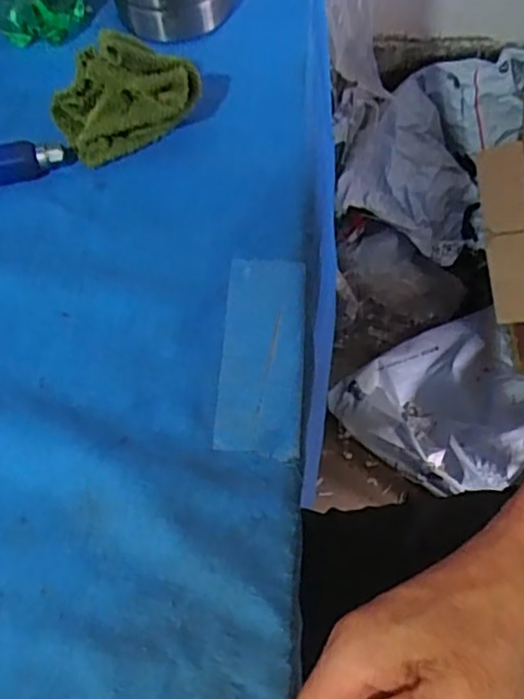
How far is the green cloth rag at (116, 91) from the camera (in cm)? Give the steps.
Endpoints: (154, 49), (85, 165)
Actual size ≈ 7.7 cm
Size in the image = √((154 - 85)² + (165 - 49)²) = 135 px
Focal length ≈ 660 px
Distance = focal length · actual size / size in the image = 660 · 7.7 / 135 = 37.6 cm
